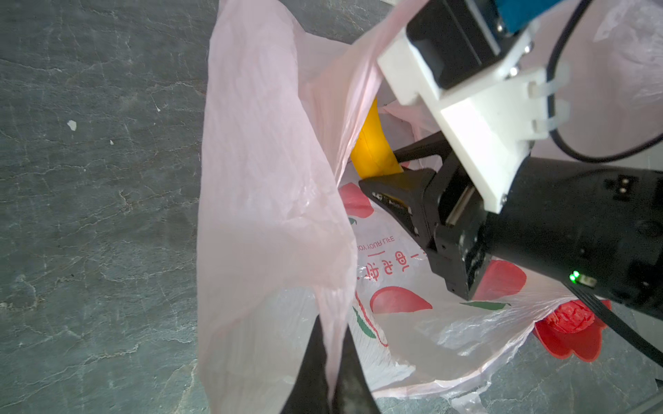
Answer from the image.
Question: Range to the spot at 102,44?
Answer: about 24.9 cm

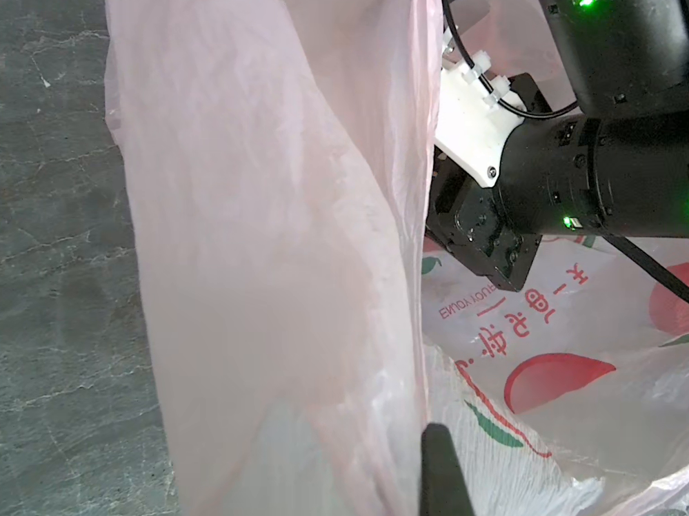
Question: Range to the spot at 459,513?
Answer: about 7.0 cm

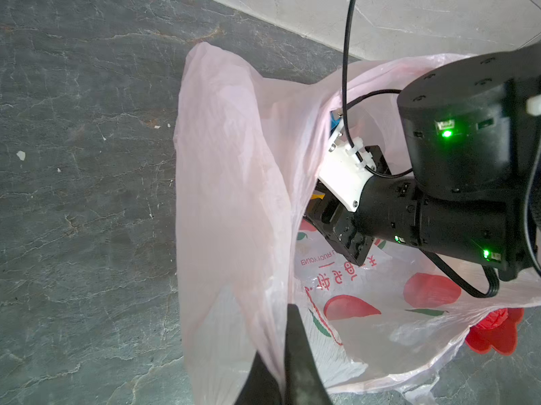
Question: Range to the spot at 513,195?
Answer: about 11.3 cm

